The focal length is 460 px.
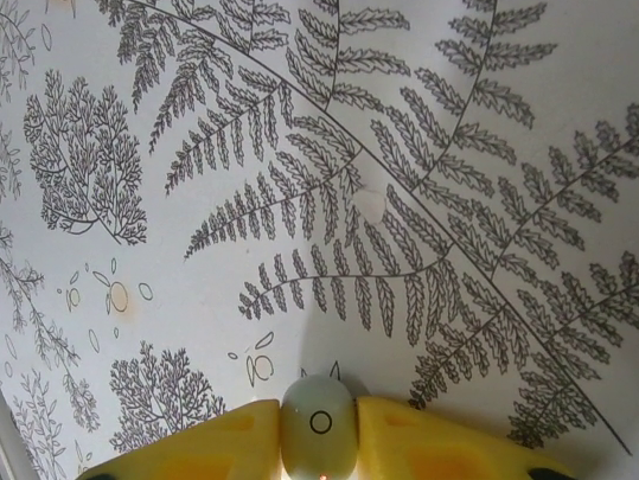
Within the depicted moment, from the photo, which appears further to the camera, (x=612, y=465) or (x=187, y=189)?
(x=187, y=189)

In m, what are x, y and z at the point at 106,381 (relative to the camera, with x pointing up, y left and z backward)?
(-0.046, 0.069, -0.148)

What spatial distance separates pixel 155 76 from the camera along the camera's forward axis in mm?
121

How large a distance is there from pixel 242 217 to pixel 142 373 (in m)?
0.06

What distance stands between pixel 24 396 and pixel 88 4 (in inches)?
5.88

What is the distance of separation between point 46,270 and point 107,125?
0.207ft

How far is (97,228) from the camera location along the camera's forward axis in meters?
0.14

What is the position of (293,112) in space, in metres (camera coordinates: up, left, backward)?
(0.027, 0.005, -0.098)

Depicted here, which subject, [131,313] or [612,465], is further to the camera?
[131,313]

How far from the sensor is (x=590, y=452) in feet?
0.24

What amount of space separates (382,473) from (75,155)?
133 millimetres

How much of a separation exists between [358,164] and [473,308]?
34 millimetres

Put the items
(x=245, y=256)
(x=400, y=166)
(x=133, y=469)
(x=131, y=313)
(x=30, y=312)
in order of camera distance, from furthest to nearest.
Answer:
1. (x=30, y=312)
2. (x=131, y=313)
3. (x=245, y=256)
4. (x=400, y=166)
5. (x=133, y=469)

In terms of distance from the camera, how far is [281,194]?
10.1cm

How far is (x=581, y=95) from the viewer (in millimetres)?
69

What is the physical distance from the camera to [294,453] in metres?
0.09

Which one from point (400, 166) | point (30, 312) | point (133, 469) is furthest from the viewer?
point (30, 312)

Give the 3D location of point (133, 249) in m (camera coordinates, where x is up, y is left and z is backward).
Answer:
(-0.003, 0.054, -0.133)

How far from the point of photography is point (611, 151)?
0.221 ft

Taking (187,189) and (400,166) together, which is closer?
(400,166)

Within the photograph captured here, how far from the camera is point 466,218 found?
80 mm

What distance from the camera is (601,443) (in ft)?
0.23

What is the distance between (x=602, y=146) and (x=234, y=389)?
0.09 m
